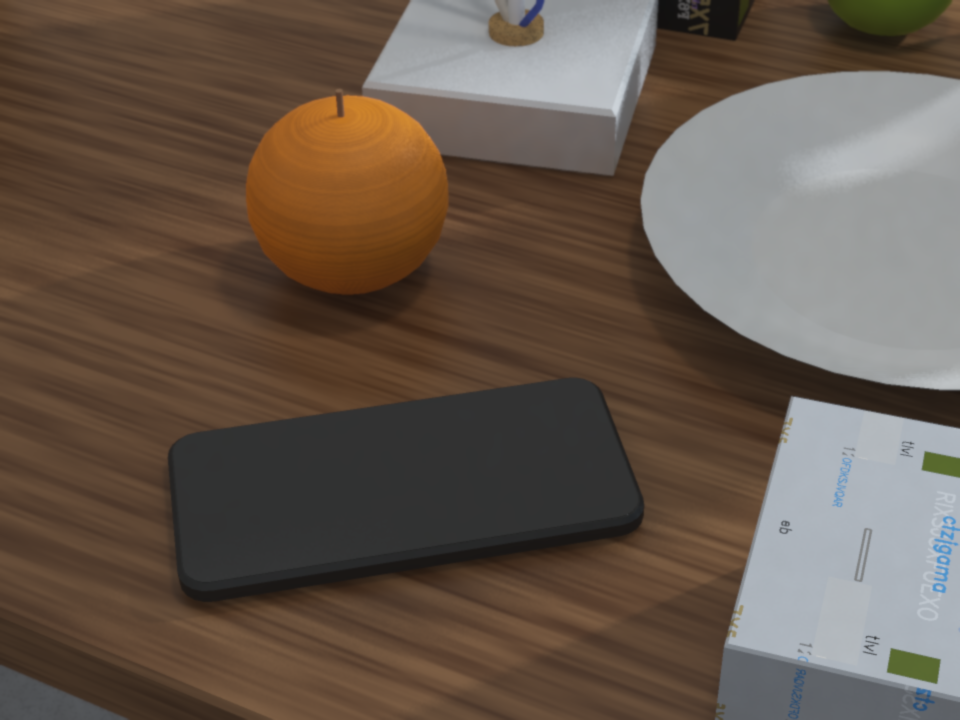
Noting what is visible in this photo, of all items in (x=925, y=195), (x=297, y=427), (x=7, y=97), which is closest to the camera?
(x=297, y=427)

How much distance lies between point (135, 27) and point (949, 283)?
1.272 feet

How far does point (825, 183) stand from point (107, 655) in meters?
0.336

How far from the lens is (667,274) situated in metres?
0.621

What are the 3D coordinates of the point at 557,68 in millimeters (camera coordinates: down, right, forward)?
(-118, 31, 673)

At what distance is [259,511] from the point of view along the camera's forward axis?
0.520m

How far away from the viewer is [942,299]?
60.0 centimetres

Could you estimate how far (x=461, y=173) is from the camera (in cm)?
67.3

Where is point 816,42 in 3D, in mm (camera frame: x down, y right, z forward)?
(-142, 151, 747)

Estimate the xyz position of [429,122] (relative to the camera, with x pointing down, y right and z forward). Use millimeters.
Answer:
(-96, -20, 672)

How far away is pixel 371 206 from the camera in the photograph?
0.571 m

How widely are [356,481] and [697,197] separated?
0.189 metres

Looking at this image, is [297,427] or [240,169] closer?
[297,427]

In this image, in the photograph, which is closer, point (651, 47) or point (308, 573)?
point (308, 573)

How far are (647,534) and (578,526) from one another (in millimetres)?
23

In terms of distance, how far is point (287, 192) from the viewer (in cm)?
57.3

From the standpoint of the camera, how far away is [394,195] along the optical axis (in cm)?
57.3

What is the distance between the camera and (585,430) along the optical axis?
545 millimetres

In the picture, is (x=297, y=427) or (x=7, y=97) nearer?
(x=297, y=427)

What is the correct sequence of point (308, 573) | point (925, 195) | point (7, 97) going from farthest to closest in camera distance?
point (7, 97), point (925, 195), point (308, 573)

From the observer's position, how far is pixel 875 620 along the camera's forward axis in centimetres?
40.7

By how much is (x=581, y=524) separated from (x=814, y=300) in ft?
0.474

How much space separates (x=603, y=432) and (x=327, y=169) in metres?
0.131
